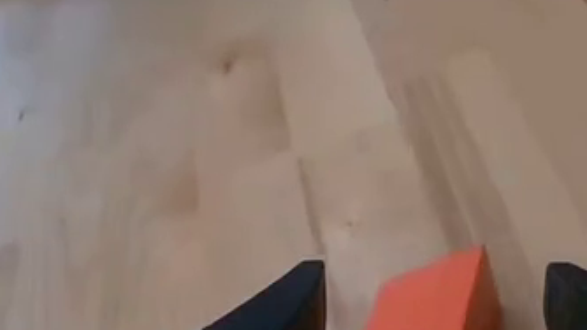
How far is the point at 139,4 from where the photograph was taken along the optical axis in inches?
14.97

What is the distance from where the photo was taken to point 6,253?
0.29 metres

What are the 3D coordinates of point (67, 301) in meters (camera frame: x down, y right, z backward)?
(0.058, -0.094, -0.256)

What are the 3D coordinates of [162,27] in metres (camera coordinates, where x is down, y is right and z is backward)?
(-0.080, -0.074, -0.354)

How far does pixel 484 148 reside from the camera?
8.37 inches

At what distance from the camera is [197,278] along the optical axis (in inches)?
9.21

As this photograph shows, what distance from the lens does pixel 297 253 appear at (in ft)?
0.72

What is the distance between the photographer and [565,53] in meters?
0.22

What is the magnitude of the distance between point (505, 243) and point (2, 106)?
312mm

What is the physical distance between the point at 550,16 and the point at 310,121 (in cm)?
11.5

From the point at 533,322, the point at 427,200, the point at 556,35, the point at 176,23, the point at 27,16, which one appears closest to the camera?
the point at 533,322

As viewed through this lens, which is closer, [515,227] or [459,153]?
[515,227]

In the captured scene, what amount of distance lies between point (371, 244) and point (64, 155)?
0.18 meters

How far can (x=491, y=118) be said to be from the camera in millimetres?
219

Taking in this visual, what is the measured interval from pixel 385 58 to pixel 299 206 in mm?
83

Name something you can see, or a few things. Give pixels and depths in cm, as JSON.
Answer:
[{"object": "wedge", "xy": [431, 313], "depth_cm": 15.1}]

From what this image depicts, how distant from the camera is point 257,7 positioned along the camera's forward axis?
32.8 centimetres

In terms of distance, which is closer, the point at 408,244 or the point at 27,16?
the point at 408,244
